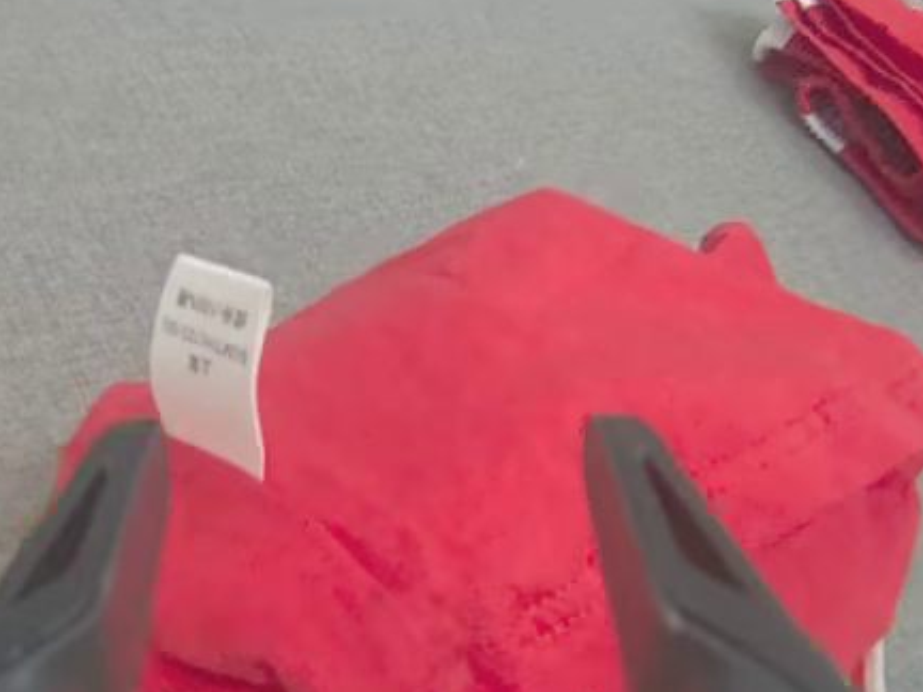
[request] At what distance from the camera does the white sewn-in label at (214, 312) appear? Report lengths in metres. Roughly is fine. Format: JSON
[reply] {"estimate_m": 0.16}
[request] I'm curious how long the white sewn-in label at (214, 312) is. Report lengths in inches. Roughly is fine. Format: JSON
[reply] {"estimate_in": 1}
